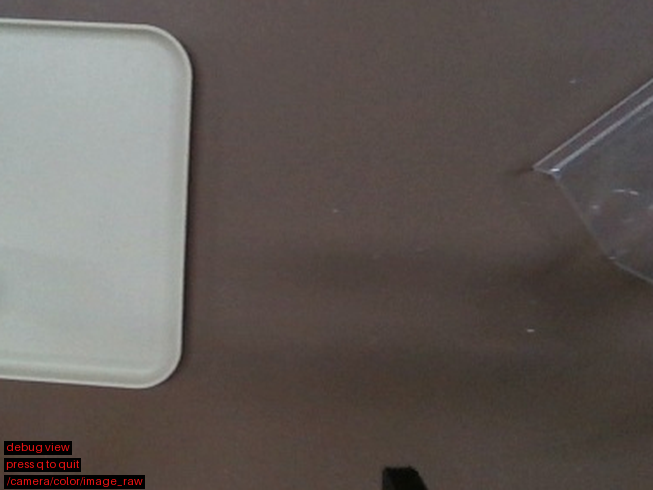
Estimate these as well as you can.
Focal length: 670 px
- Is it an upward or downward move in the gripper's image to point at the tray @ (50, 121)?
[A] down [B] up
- [B]
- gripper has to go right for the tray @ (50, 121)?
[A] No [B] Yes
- [A]
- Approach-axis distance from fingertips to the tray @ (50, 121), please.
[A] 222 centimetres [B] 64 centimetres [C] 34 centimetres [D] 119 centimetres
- [C]
